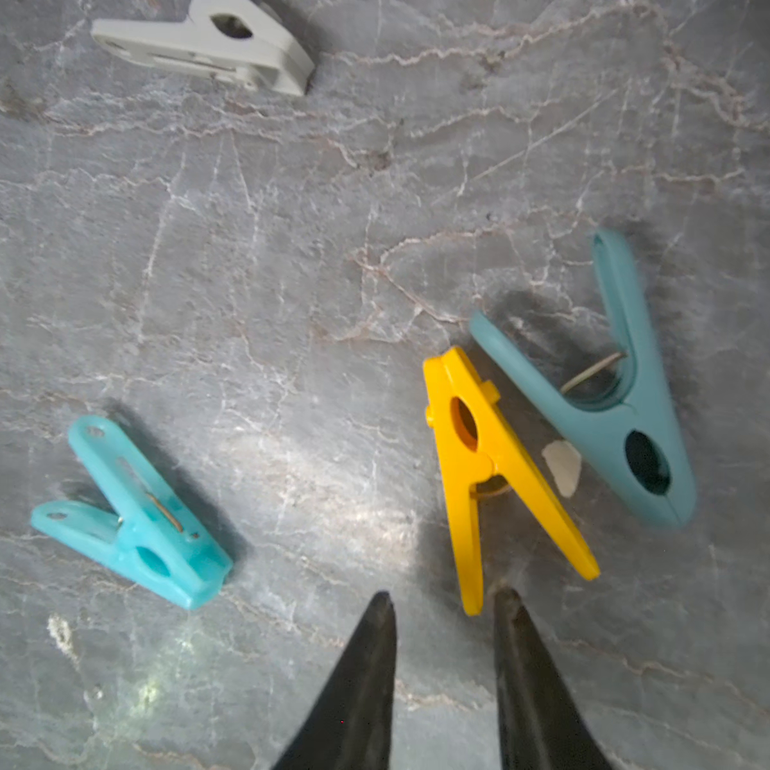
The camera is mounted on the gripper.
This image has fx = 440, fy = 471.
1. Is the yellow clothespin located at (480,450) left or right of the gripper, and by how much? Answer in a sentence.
The off-center distance of the yellow clothespin located at (480,450) from the gripper centerline is 0.9 cm right.
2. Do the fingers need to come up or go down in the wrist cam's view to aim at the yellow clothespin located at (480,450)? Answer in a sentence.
For pointing at the yellow clothespin located at (480,450), the required shift in the wrist image is up.
